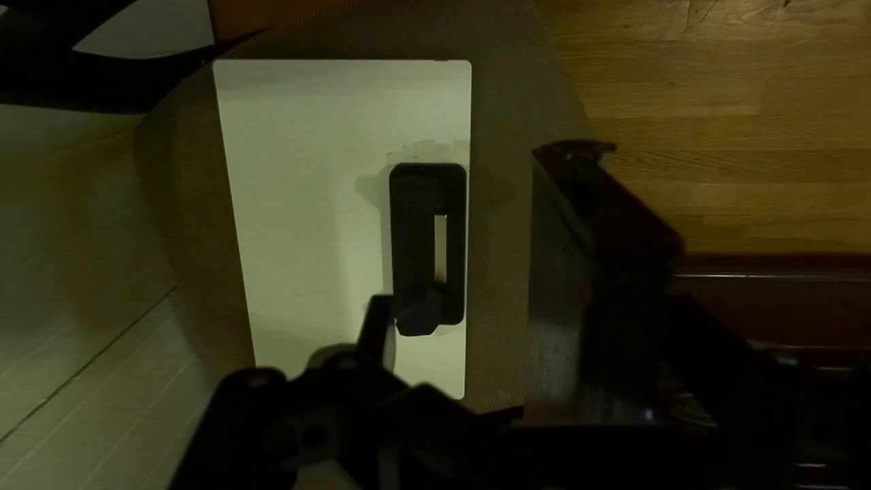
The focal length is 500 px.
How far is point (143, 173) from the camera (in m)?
0.44
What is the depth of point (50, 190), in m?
0.48
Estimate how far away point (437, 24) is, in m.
0.36
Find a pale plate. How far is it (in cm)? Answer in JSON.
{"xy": [306, 171], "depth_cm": 39.8}
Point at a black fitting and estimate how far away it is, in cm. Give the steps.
Location: (414, 198)
Edges: (428, 162), (428, 335)
Size in the image = 335 - 162 = 173 px
Real size: about 13.4 cm
Distance from the camera = focal length * real size / size in the image = 500 * 13.4 / 173 = 38.7 cm
